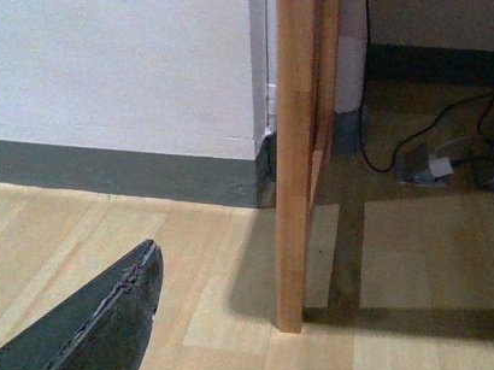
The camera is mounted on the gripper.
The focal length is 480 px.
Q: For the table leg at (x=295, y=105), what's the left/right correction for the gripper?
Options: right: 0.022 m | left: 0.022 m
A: left: 0.022 m
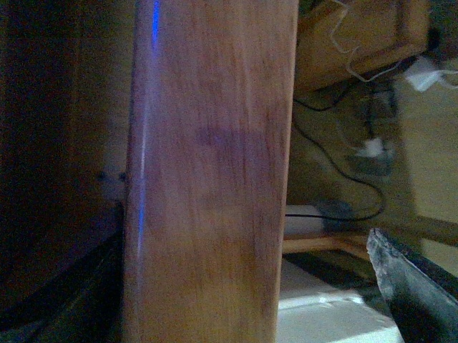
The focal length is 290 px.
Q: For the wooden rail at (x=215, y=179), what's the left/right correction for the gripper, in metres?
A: left: 0.012 m
